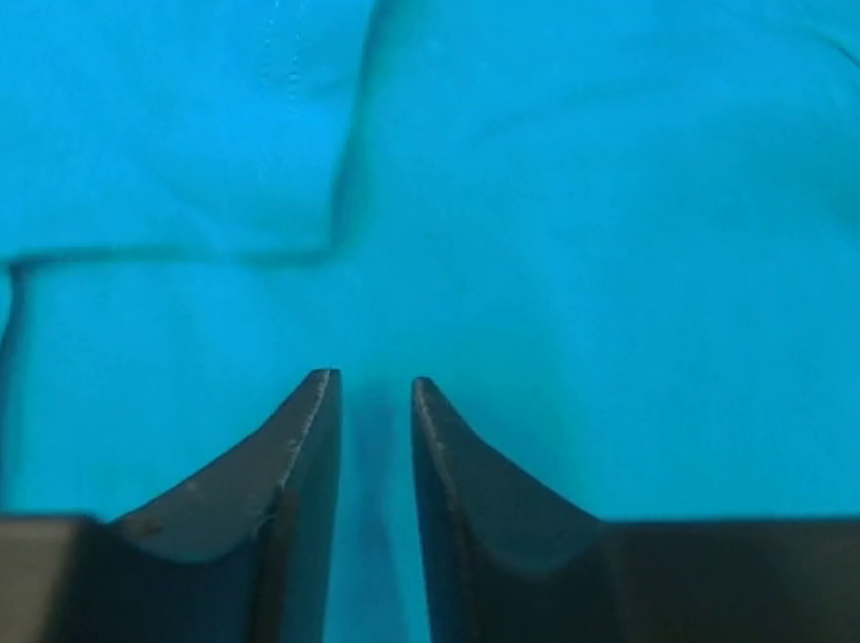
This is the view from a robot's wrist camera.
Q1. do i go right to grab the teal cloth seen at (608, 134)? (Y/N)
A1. Y

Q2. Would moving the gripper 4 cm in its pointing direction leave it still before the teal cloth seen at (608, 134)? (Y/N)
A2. Y

